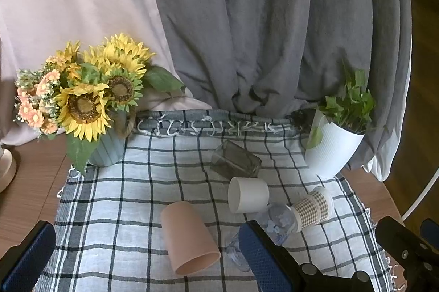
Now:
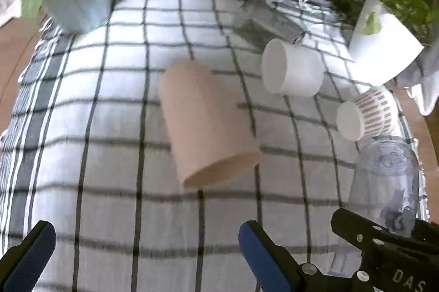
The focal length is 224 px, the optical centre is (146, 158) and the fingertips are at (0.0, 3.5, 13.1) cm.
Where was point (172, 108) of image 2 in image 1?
[168, 229]
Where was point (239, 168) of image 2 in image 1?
[209, 262]
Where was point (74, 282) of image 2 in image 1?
out of view
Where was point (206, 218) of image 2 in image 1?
out of view
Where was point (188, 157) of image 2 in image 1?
[177, 257]
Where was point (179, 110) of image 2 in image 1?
[172, 230]
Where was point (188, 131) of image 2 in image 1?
[178, 243]
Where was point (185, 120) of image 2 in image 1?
[176, 237]
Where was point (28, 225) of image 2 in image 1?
out of view
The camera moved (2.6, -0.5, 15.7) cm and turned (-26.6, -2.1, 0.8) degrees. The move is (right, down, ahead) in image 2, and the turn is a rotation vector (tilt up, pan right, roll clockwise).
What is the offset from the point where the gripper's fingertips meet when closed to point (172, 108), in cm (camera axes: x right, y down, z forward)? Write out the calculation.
Same point in image 1: (168, 229)
Lens distortion: too large to triangulate
Depth ≈ 19.3 cm
Right of the camera = (x − centre x) × depth ÷ focal length = (172 − 146) × 19.3 ÷ 224 = 2.2 cm
Down from the camera = (y − centre y) × depth ÷ focal length = (108 − 158) × 19.3 ÷ 224 = -4.3 cm
From the fingertips = (right, down, depth) − fingertips = (2.2, -4.3, 19.3) − (0.0, 3.5, 13.1) = (2.2, -7.8, 6.2) cm
Between the fingers? no
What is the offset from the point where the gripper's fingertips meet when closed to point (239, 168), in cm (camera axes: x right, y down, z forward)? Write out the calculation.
Same point in image 1: (209, 262)
Lens distortion: too large to triangulate
Depth ≈ 20.4 cm
Right of the camera ≈ 9.0 cm
Down from the camera ≈ 0.9 cm
From the fingertips = (right, down, depth) − fingertips = (9.0, 0.9, 20.4) − (0.0, 3.5, 13.1) = (9.0, -2.6, 7.3) cm
Between the fingers? no
